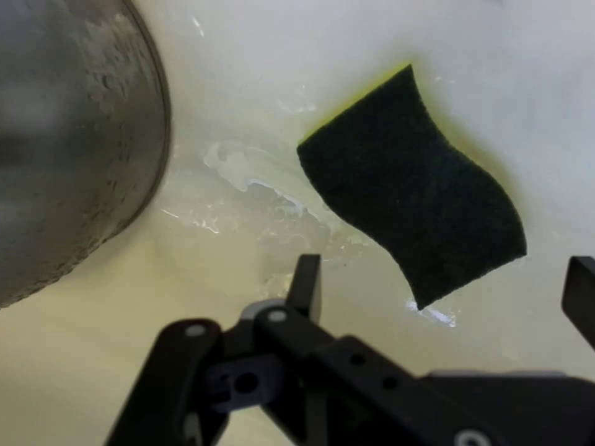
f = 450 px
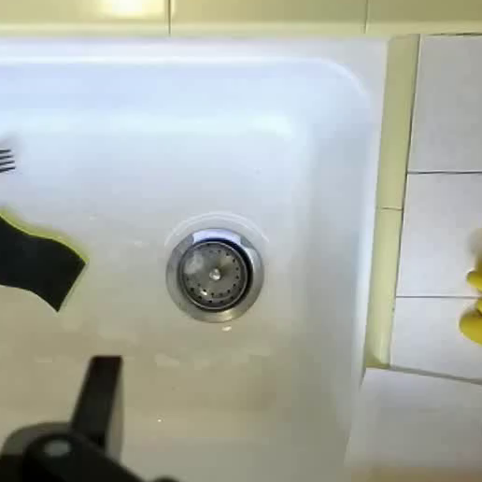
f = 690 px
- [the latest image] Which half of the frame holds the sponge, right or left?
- left
